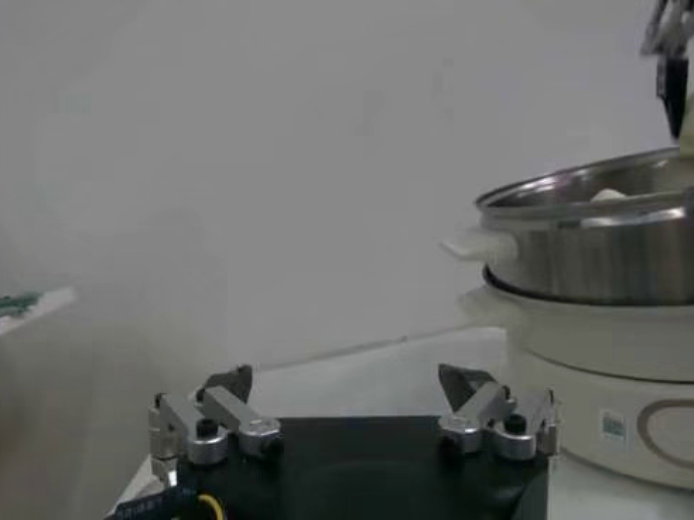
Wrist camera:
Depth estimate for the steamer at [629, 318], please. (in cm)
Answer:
31.9cm.
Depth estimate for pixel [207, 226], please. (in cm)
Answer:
69.1cm.
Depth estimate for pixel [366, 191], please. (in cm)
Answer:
68.9cm.
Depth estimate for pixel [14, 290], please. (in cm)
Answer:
70.1cm.
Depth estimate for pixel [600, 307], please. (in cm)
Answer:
32.6cm.
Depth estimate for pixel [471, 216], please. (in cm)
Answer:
70.1cm.
